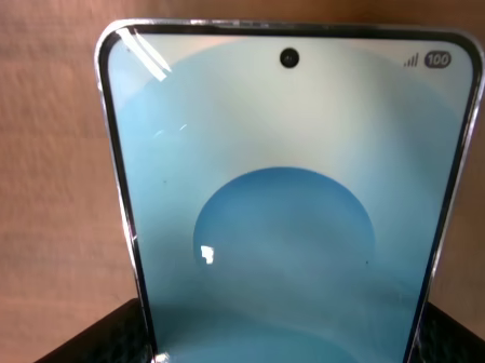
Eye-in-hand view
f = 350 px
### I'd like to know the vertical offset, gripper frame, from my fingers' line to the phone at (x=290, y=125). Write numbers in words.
Up: six centimetres.

